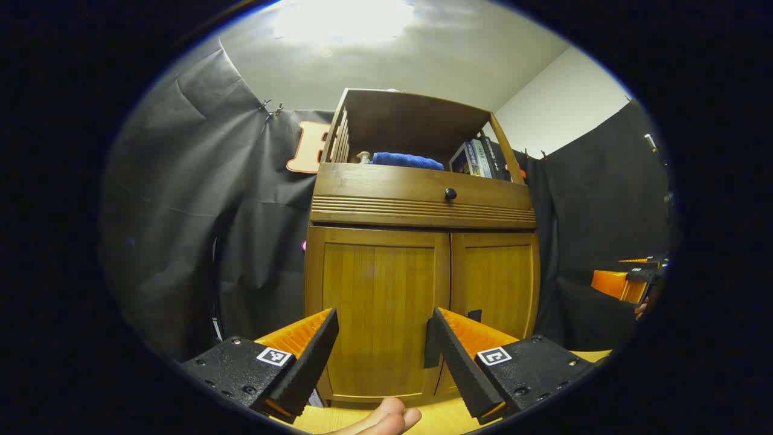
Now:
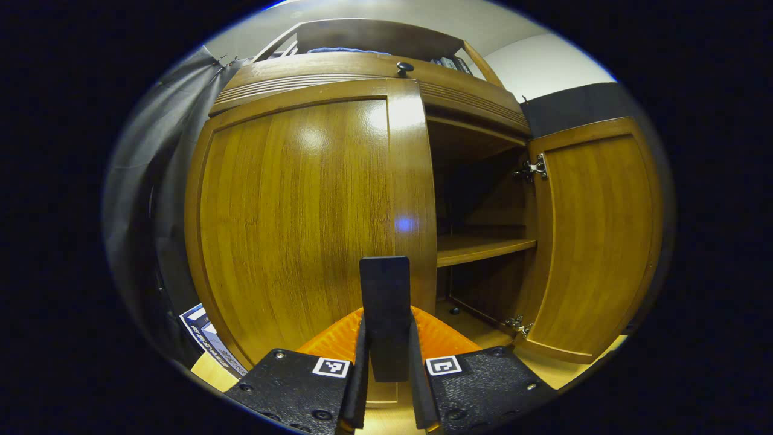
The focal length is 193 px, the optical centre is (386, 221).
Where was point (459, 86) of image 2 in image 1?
[486, 198]
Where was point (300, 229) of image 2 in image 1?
[398, 305]
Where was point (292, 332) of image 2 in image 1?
[380, 357]
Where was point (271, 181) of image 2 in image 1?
[381, 280]
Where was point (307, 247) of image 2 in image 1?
[401, 313]
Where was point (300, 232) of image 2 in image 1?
[398, 306]
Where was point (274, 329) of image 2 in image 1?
[368, 356]
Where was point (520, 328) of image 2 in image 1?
hidden
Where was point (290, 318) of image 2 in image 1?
[382, 349]
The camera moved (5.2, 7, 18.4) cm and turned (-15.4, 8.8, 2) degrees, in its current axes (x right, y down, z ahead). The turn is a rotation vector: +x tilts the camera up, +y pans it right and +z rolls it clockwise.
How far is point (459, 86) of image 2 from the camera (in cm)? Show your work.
Same point in image 1: (486, 198)
Lens distortion: too large to triangulate
Estimated depth ≈ 21.1 cm
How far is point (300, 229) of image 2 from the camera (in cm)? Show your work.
Same point in image 1: (398, 305)
Lens distortion: too large to triangulate
Estimated depth ≈ 16.1 cm
